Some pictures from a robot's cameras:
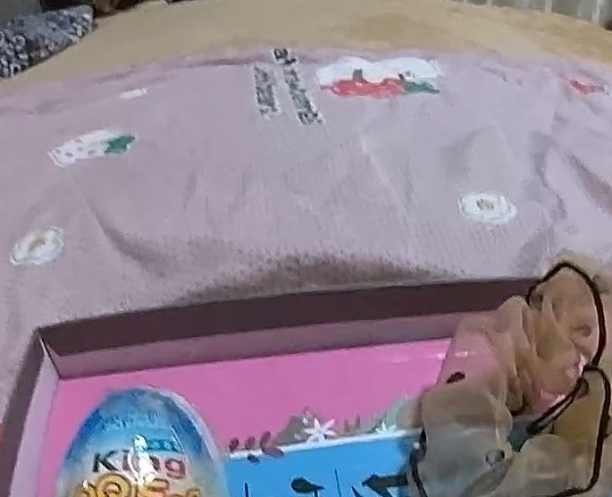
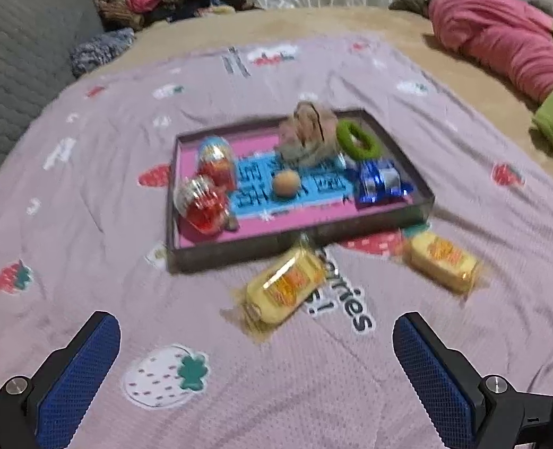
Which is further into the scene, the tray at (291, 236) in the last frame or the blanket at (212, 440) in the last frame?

the tray

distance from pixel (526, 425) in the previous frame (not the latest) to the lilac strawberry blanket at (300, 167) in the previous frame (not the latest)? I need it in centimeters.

24.8 cm

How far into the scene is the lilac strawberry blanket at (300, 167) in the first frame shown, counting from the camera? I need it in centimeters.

37.4 cm

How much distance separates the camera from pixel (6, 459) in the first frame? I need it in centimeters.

17.1 cm

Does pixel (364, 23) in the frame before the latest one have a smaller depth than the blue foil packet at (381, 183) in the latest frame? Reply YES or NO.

NO

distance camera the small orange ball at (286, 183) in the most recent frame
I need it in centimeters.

39.2 cm

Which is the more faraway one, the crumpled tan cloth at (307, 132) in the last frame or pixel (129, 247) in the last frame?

the crumpled tan cloth at (307, 132) in the last frame

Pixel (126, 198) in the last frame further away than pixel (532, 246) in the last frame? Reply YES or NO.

YES

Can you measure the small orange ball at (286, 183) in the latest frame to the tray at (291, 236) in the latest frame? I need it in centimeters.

8.0 cm

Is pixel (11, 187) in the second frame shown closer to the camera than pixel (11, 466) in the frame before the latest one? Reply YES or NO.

NO

